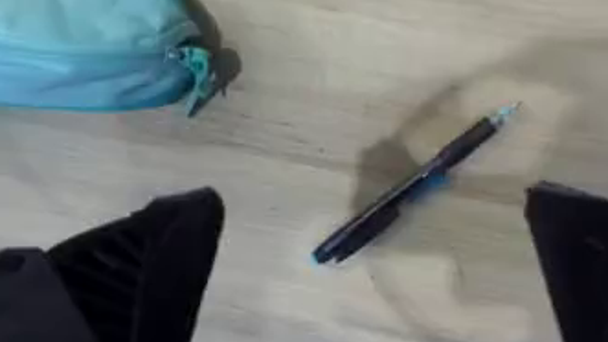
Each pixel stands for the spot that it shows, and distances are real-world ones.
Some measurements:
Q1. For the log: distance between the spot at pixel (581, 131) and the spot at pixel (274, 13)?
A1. about 18.6 centimeters

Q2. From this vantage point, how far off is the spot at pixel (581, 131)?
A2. about 35.5 centimeters

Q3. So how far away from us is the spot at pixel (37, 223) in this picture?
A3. about 44.6 centimeters

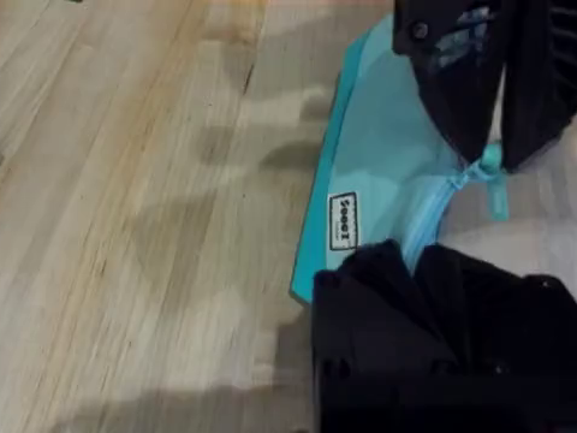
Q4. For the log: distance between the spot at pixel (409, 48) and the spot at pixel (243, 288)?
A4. about 17.0 centimeters

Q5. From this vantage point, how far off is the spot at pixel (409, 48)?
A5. about 15.7 centimeters

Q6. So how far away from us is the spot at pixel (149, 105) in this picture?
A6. about 32.5 centimeters

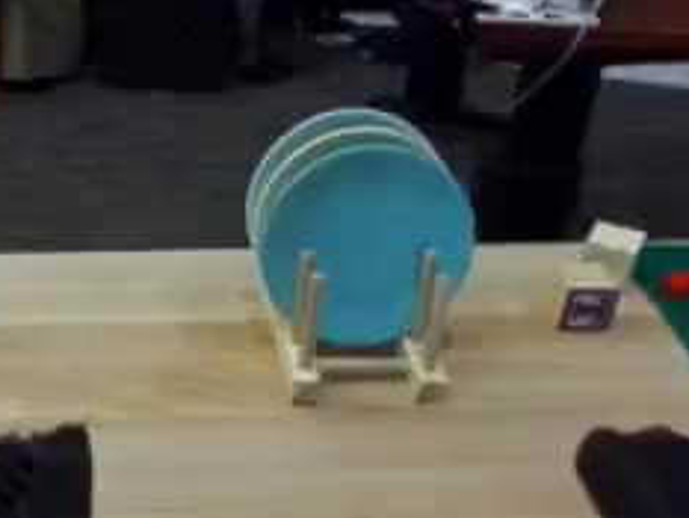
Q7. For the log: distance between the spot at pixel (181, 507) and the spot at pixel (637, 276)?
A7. about 36.5 centimeters

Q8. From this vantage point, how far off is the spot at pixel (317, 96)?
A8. about 336.9 centimeters

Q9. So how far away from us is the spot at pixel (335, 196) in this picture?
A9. about 59.1 centimeters

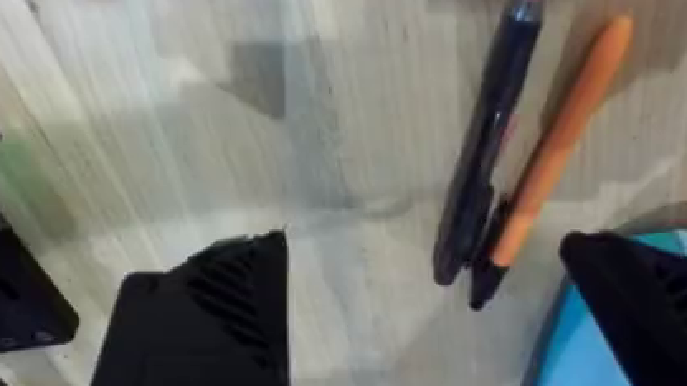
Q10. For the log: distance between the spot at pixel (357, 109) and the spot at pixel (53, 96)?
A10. about 11.2 centimeters

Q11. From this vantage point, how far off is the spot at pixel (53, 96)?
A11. about 21.3 centimeters

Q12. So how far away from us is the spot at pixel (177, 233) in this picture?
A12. about 26.0 centimeters

